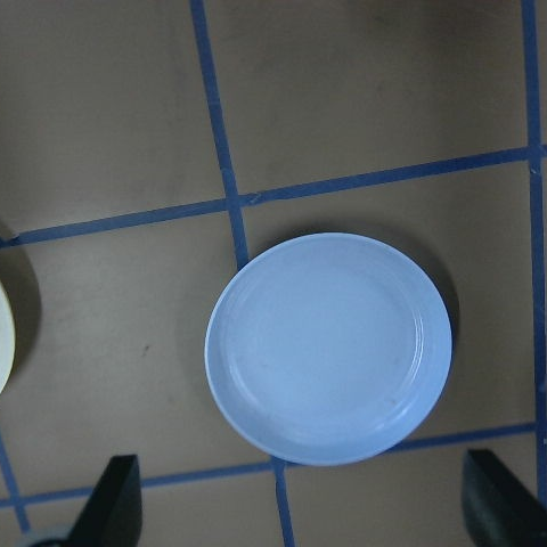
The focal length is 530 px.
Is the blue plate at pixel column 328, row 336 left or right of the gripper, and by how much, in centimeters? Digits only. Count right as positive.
4.6

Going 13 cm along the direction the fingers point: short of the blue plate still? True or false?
True

